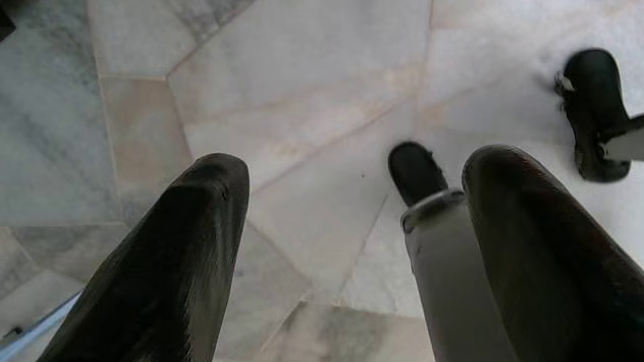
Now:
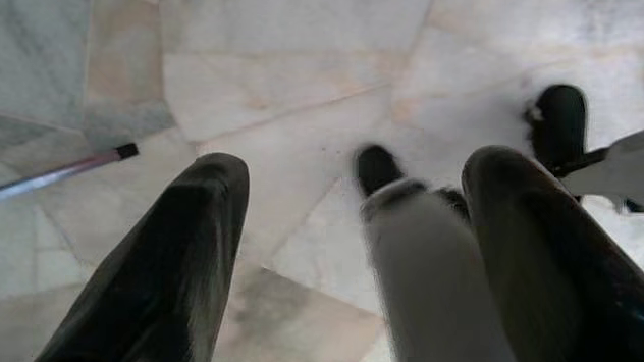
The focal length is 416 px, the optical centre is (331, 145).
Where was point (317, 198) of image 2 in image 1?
[370, 224]
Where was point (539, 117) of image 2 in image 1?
[570, 87]
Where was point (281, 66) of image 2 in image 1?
[302, 107]
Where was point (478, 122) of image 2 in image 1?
[510, 109]
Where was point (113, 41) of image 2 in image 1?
[133, 127]
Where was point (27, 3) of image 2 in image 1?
[42, 113]
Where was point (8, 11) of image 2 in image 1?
[27, 126]
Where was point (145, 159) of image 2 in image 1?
hidden
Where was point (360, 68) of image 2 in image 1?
[379, 88]
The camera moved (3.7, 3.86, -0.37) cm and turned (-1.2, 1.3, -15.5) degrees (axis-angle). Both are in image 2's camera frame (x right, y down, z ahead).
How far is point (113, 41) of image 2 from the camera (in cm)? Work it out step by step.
Same point in image 1: (133, 127)
Lens distortion: small
Without the rotation = (133, 127) rotated by (1.2, -1.3, 15.5) degrees = (134, 64)
Parallax in y = 64 - 41 = 23 px
Pixels from centre = 64 - 145 = -81 px
Depth = (focal length · move down - pixels from centre · move ahead) / parallax = (416 · 3.86 - (-81) · (-0.37)) / 23 = (1605.76 - 29.97) / 23 = 1575.79 / 23 = 68.5 cm
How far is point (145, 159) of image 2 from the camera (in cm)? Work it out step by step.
Same point in image 1: hidden, so can't triangulate
Depth by eye ≈ 70.7 cm
